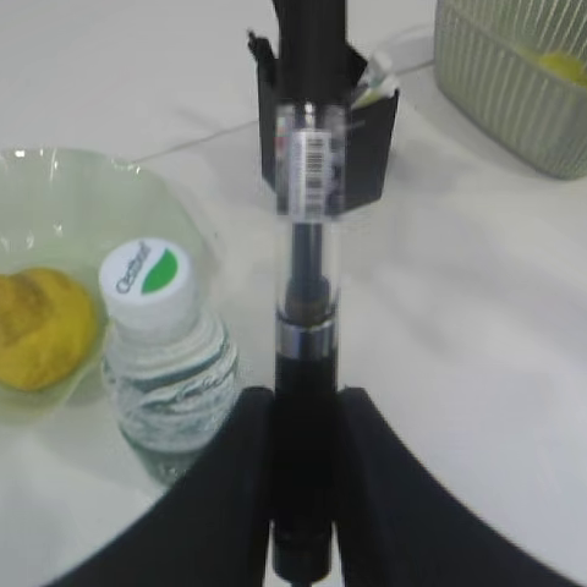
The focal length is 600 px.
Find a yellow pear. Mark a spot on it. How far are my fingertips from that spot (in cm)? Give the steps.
Where the fingertips would meet: pixel (304, 432), depth ≈ 12.0 cm
Yellow pear: pixel (29, 318), depth ≈ 33.2 cm
Ahead = object depth − fingertip depth = 33.2 − 12.0 = 21.2 cm
Right of the fingertips ≈ -14.6 cm
Down from the fingertips ≈ -0.7 cm
Straight-line distance = √(ahead² + right² + down²) = √(21.2² + (-14.6)² + (-0.7)²) = 25.8 cm
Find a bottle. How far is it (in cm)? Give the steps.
Location: (171, 355)
Edges: (104, 384), (223, 325)
Apparent size = √((223 − 104)² + (384 − 325)²) = 133 px
True size ≈ 5.4 cm
Distance = focal length × true size / apparent size = 600 × 5.4 / 133 = 24.4 cm
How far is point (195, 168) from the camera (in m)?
0.508
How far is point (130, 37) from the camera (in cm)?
63.1
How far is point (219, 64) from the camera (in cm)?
60.4
